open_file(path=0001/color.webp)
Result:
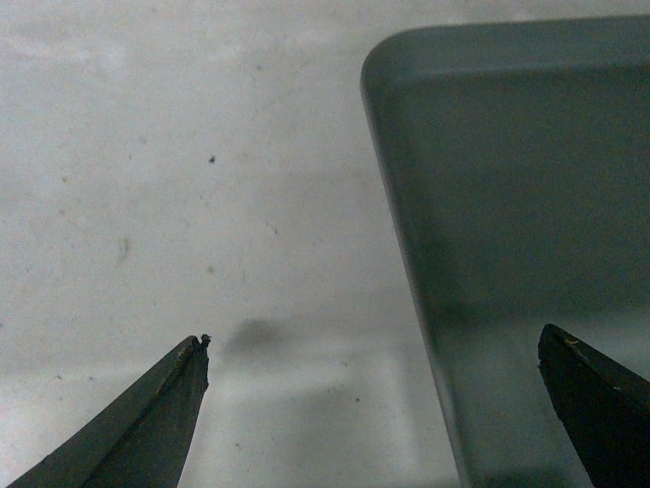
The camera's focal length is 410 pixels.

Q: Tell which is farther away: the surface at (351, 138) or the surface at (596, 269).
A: The surface at (351, 138)
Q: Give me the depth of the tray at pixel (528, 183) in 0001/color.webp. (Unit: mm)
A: 145 millimeters
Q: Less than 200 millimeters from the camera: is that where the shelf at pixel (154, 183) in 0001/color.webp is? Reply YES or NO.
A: YES
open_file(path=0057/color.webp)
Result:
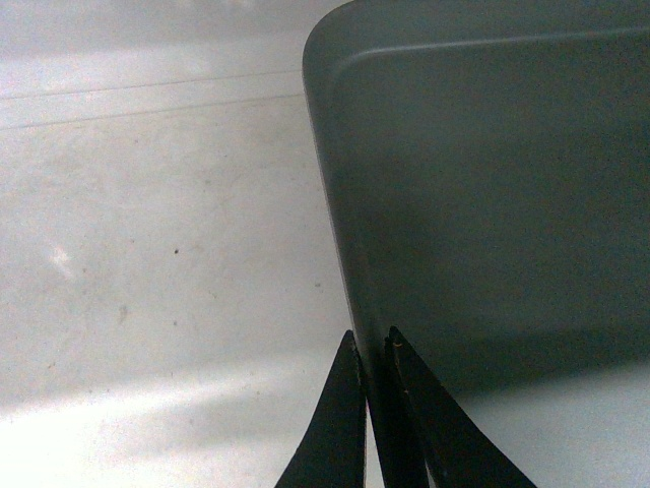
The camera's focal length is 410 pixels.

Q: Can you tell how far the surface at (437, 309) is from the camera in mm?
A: 108 millimeters
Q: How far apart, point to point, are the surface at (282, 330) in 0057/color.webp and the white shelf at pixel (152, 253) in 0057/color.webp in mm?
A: 86 millimeters
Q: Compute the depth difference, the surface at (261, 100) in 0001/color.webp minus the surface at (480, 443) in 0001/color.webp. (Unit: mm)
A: 62 millimeters
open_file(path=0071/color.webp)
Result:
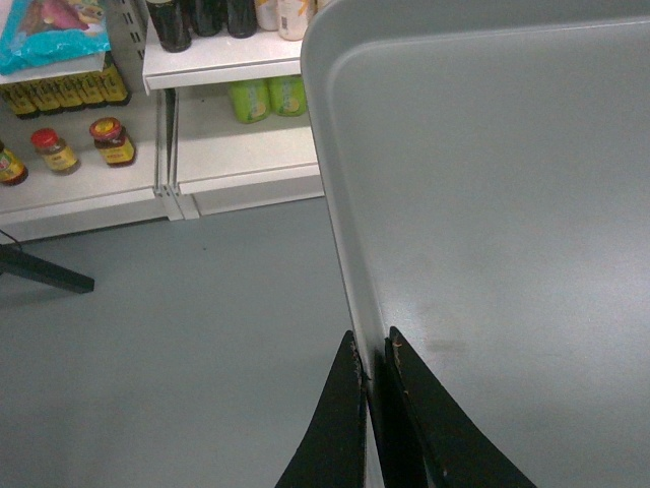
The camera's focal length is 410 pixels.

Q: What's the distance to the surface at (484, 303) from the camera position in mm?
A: 107 millimeters
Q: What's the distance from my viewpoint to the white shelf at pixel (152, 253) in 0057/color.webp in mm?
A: 218 millimeters
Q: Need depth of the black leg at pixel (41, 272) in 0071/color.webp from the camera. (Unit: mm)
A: 865 millimeters
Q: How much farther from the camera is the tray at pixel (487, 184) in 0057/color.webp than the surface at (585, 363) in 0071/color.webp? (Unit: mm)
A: 27 millimeters
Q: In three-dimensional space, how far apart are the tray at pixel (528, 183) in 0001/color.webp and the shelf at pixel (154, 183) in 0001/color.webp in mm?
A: 132 millimeters
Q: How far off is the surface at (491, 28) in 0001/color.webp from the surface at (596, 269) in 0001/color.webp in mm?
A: 109 millimeters
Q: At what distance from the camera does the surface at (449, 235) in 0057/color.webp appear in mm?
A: 120 millimeters
